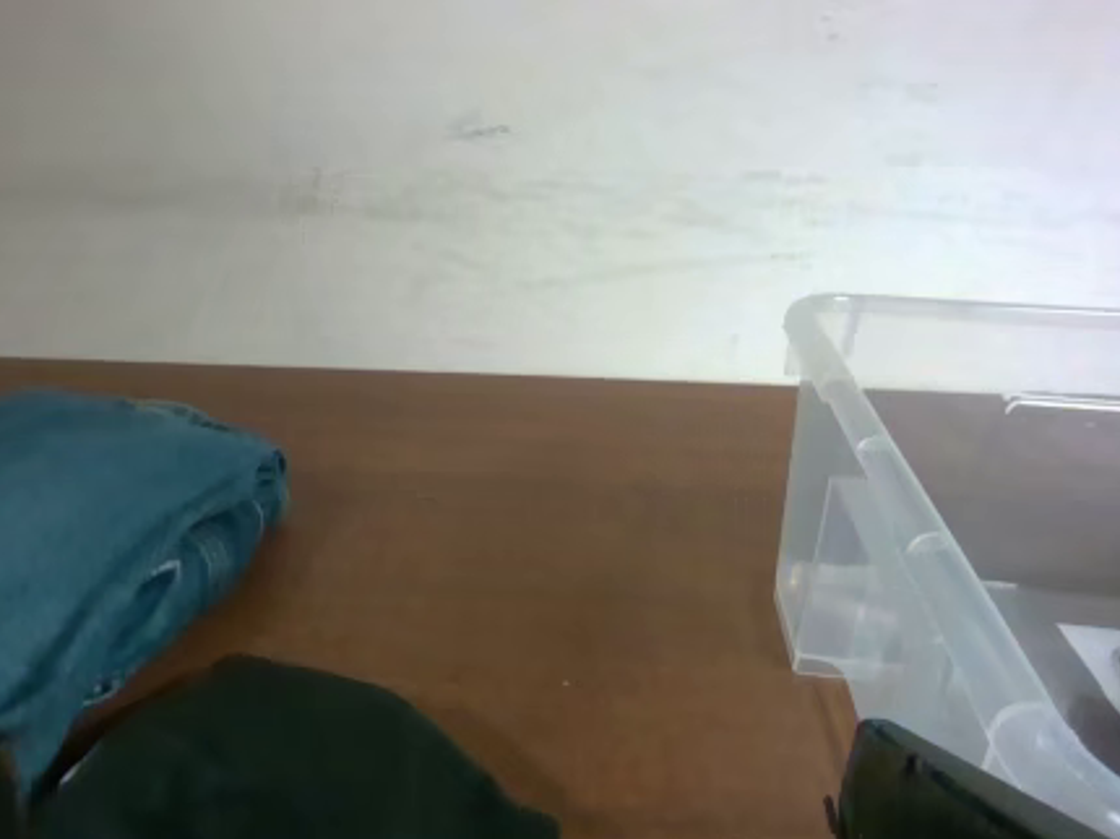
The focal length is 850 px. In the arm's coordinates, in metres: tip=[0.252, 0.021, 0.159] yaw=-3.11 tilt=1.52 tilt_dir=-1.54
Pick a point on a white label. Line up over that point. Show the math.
White label: at (1108, 657)
Spot straight below the gripper: below the picture
Offset right in the picture ≈ 0.282 m
Offset up in the picture ≈ 0.205 m
Picture right, in the arm's axes = (cos(yaw), sin(yaw)) = (cos(-3.11), sin(-3.11)) = (-1.000, -0.032)
Picture up, in the arm's axes = (-sin(yaw), cos(yaw)) = (0.032, -1.000)
Move = offset right × picture right + offset up × picture up = 0.282 × (-1.000, -0.032) + 0.205 × (0.032, -1.000) = (-0.275, -0.214) m
Target = tip + move = (0.252, 0.021) + (-0.275, -0.214) = (-0.023, -0.193) m
Distance to move = √((-0.275)² + (-0.214)²) = 0.348 m
Already lined up (within 0.02 m)? 0.348 ≥ 0.02, so no
